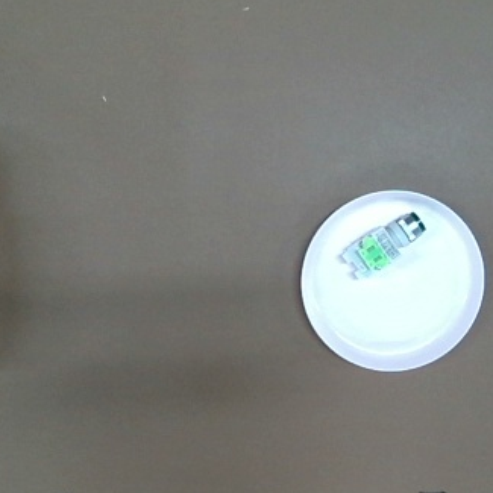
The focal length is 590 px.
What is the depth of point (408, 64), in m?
0.578
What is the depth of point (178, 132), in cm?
59.4
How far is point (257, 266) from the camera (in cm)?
61.1
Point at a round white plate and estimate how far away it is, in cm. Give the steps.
Location: (396, 319)
Edges: (302, 281), (483, 281)
Apparent size = 483 − 302 = 181 px
Actual size ≈ 18.3 cm
Distance from the camera = focal length × actual size / apparent size = 590 × 18.3 / 181 = 59.7 cm
